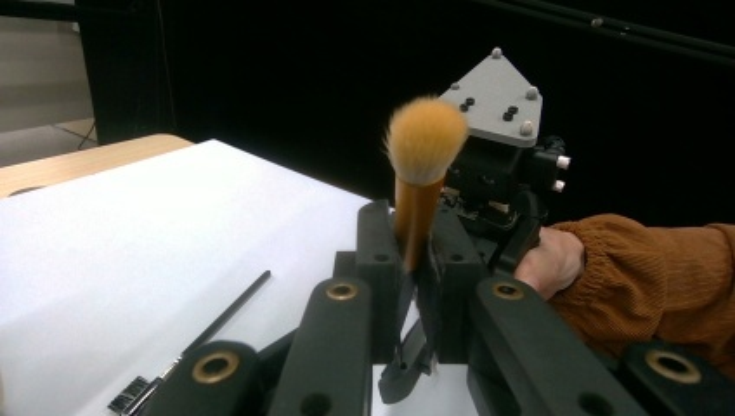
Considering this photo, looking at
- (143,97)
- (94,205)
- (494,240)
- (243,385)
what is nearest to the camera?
(243,385)

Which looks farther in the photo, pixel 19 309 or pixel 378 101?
pixel 378 101

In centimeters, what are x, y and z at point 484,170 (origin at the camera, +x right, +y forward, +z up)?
(5.5, 17.4, 1.7)

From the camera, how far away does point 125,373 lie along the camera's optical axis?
24.2cm

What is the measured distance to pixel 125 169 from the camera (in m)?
0.465

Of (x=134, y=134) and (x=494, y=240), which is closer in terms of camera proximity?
(x=494, y=240)

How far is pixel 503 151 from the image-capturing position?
0.566 feet

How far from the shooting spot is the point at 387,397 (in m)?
0.157

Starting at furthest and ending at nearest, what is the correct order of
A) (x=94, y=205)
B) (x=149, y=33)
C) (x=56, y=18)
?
(x=149, y=33) → (x=56, y=18) → (x=94, y=205)

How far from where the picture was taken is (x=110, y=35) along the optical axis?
1110 millimetres

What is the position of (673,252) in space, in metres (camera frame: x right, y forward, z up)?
(0.212, 0.257, -0.031)

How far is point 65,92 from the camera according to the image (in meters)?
1.436

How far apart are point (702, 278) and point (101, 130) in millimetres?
1511

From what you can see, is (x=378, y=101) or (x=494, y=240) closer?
(x=494, y=240)

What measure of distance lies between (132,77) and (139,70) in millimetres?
32

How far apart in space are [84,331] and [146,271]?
0.236ft

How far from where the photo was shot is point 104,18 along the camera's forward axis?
1.075 meters

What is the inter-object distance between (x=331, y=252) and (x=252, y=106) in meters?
0.937

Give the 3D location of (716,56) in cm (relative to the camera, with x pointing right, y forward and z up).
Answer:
(75.5, 80.6, 32.6)

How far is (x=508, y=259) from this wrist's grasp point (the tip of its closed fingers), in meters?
0.094

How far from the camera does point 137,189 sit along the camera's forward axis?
1.414 ft

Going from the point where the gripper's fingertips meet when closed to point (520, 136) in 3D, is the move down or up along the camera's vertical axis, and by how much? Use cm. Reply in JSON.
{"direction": "up", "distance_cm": 3.6}

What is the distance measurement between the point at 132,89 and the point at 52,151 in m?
0.696

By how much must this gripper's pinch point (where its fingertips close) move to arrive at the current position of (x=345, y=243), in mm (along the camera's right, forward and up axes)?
(-35, 324, -35)

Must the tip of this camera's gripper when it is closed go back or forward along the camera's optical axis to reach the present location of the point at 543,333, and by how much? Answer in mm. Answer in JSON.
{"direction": "back", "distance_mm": 55}

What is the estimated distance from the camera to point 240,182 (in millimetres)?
504

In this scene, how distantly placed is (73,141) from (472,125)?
2.099 metres
